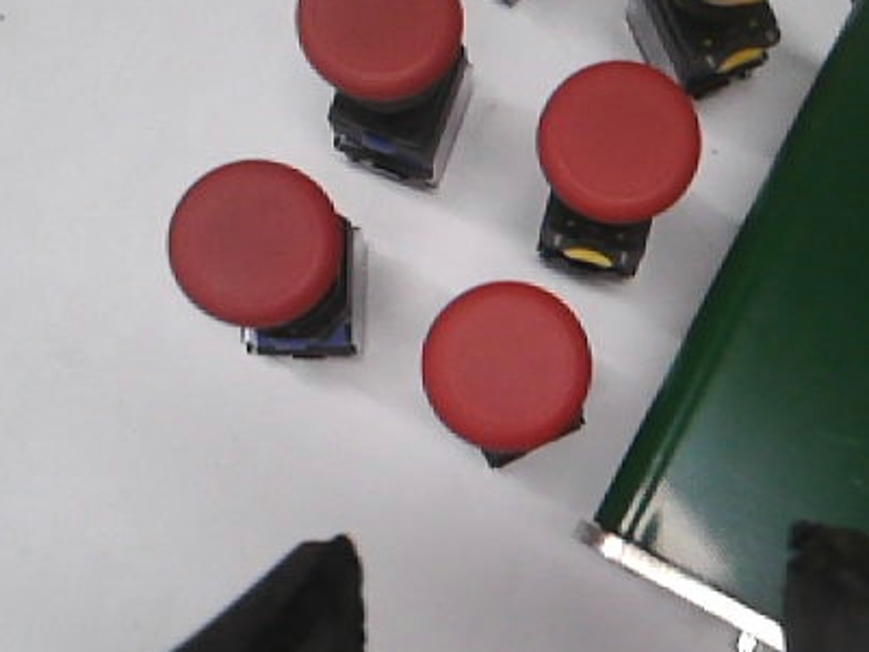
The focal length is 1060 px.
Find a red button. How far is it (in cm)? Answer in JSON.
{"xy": [620, 126], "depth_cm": 24.5}
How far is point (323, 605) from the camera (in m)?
0.108
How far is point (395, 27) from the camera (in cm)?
24.6
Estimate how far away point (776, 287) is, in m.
0.249
